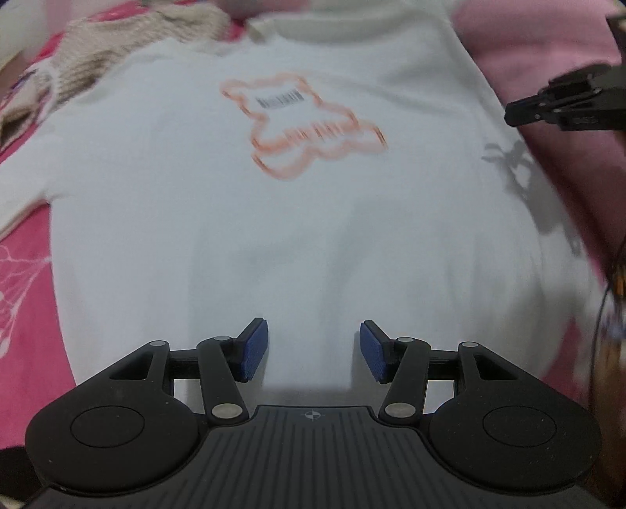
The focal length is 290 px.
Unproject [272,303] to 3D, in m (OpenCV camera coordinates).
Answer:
(-0.025, 0.028, 0.173)

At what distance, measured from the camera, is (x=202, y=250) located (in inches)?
7.29

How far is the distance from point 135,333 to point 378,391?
0.150 m

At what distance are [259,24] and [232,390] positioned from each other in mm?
492

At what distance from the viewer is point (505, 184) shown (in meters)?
0.257

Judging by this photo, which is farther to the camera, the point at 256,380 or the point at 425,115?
the point at 425,115

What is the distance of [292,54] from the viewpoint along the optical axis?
33.8 centimetres

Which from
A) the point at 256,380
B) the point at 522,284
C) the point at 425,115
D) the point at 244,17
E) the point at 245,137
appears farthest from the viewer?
the point at 244,17

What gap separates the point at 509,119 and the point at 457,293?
18.1cm

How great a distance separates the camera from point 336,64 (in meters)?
0.325

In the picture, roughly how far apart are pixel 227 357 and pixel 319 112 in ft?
0.852

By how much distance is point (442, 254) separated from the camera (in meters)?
0.203

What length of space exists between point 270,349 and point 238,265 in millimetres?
58

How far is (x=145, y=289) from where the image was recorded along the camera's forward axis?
166mm

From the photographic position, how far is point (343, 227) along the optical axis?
207 millimetres

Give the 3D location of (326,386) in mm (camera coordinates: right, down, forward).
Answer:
(7, 72, 152)

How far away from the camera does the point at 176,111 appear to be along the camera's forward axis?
0.260 meters

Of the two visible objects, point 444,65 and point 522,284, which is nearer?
point 522,284

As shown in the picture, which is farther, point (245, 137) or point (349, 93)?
point (349, 93)

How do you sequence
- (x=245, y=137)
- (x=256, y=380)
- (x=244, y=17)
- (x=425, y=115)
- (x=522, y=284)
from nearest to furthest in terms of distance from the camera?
(x=256, y=380) < (x=522, y=284) < (x=245, y=137) < (x=425, y=115) < (x=244, y=17)

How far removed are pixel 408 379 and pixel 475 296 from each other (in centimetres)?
14.7

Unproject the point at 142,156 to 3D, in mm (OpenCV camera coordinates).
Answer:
(-159, -92, 224)

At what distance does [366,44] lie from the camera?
1.095 feet
